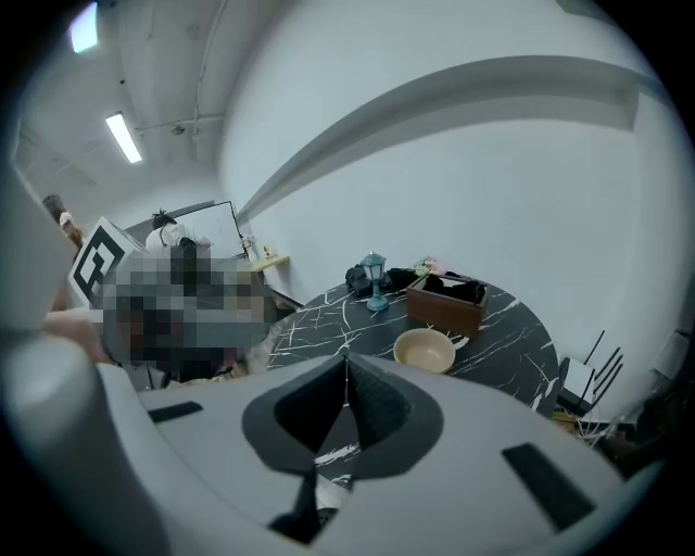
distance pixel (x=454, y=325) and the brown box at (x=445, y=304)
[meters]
0.060
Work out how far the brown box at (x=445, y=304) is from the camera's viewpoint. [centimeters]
36.0
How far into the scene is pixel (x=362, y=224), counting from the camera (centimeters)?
92.0
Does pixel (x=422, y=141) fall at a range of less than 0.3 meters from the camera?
nope
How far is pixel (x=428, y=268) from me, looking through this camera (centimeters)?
58.3
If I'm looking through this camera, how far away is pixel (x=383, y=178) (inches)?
28.4
